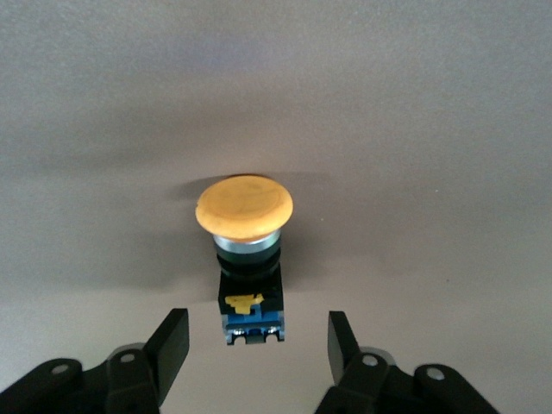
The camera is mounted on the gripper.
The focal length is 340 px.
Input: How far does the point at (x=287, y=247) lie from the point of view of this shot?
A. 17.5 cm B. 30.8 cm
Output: A
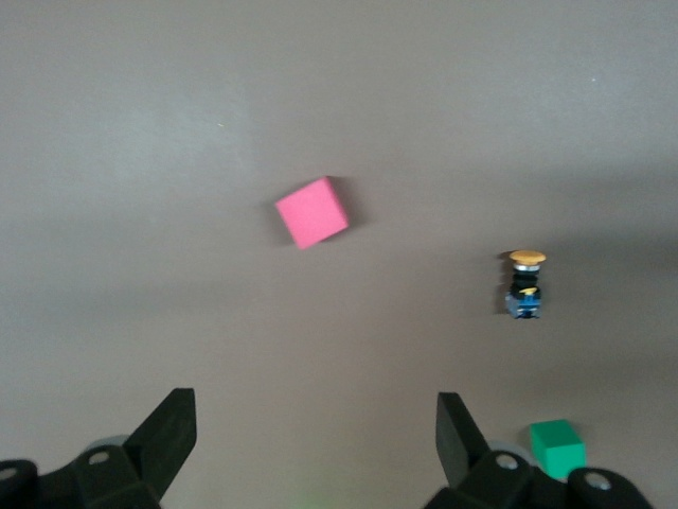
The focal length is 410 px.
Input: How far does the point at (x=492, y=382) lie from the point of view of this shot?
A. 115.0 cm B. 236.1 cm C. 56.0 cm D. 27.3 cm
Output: C
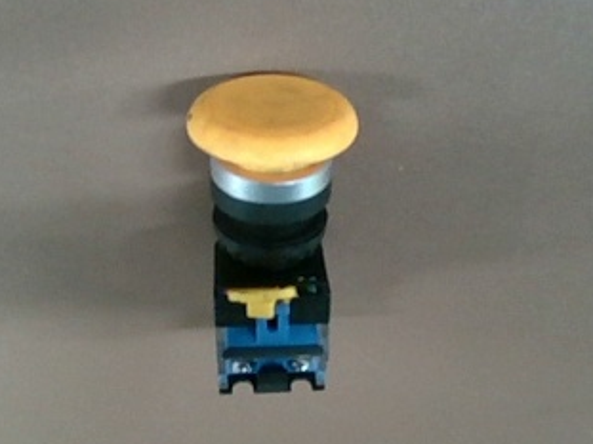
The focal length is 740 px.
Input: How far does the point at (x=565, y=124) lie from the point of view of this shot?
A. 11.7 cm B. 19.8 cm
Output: B
